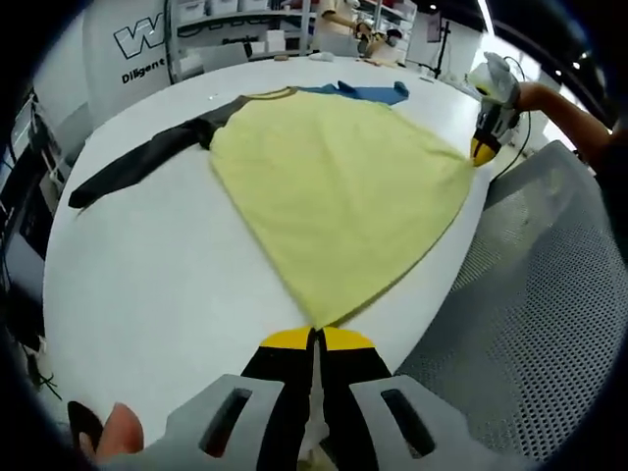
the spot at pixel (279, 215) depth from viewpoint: 17.3 cm.
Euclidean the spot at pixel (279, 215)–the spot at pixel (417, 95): 68.4 cm.
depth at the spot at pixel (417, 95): 52.8 cm.
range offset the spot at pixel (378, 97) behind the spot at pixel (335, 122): 12.4 cm.
